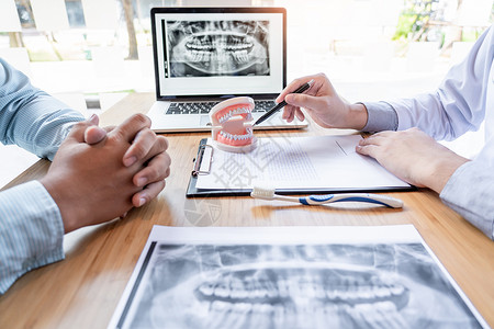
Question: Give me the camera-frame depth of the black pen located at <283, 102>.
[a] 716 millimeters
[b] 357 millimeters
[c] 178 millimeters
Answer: a

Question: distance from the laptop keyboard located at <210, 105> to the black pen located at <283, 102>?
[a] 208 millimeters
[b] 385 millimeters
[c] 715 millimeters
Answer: a

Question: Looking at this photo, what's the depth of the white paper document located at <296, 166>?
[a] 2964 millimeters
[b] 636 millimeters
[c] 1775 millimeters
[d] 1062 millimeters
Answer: b

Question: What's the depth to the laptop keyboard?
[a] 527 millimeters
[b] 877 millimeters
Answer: b

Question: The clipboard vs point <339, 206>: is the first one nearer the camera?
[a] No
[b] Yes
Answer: a

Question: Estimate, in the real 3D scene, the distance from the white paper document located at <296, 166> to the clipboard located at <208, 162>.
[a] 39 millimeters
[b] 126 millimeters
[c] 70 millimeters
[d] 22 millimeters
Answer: b

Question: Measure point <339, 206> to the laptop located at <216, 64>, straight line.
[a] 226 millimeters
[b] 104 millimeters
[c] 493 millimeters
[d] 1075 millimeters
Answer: c

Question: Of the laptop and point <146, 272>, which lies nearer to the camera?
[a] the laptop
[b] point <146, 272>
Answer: b

